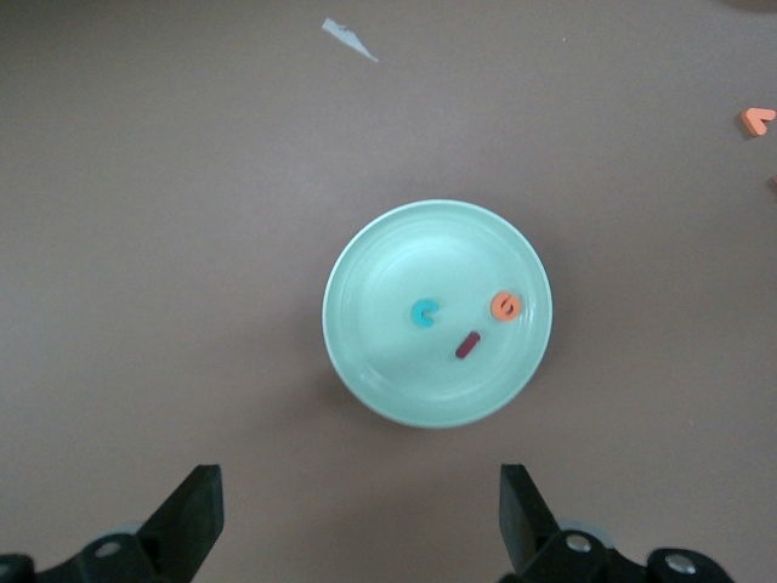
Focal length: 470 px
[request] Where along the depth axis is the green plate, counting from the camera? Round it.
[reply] 42 centimeters.
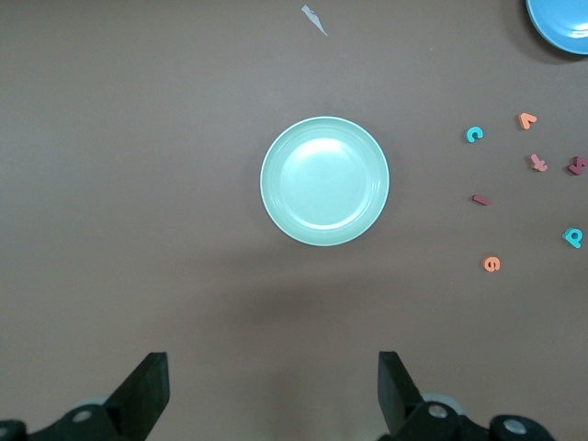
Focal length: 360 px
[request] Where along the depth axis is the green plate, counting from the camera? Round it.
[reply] 56 centimeters.
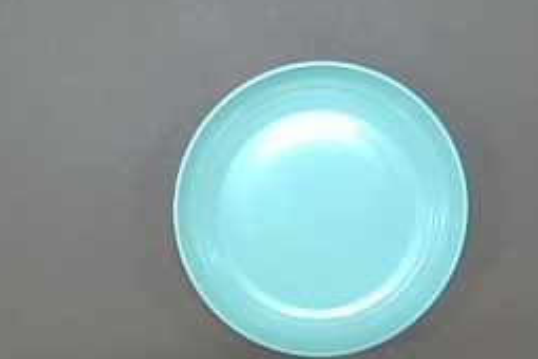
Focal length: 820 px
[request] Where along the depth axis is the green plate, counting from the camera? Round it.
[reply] 57 centimeters.
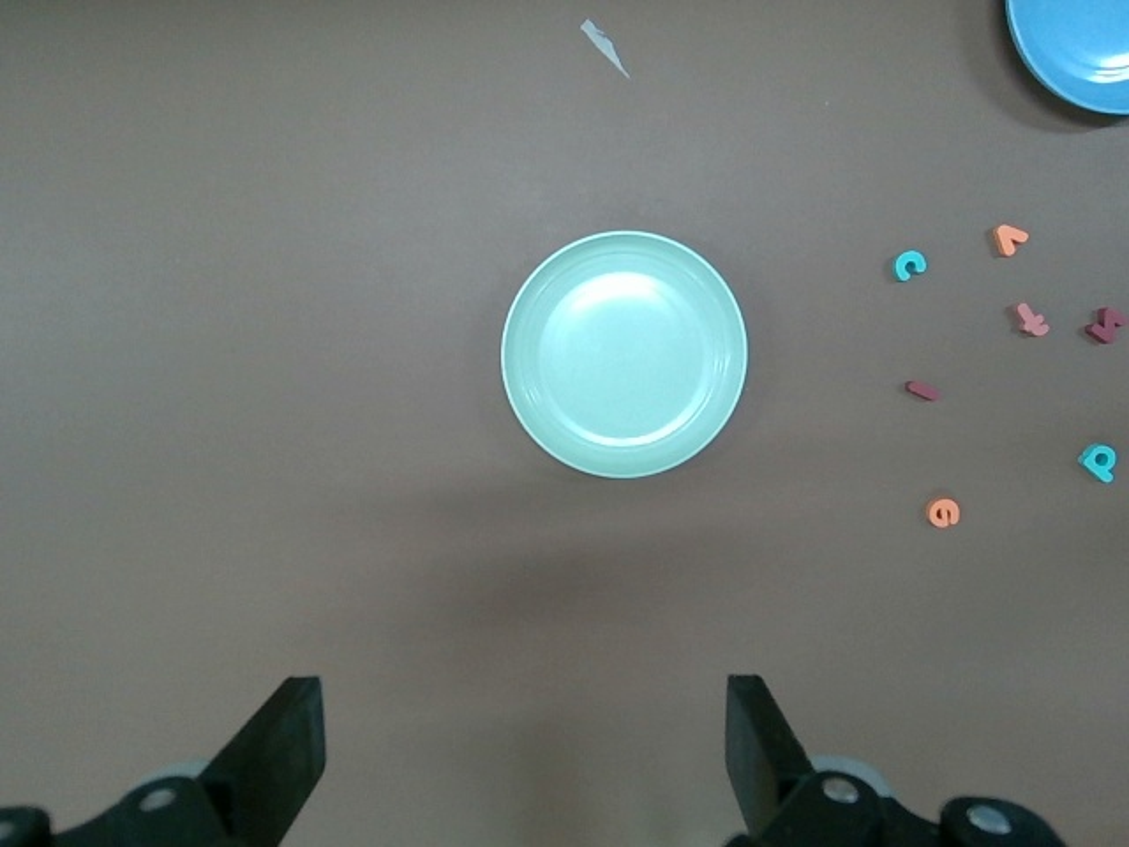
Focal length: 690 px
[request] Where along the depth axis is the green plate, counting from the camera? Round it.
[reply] 57 centimeters.
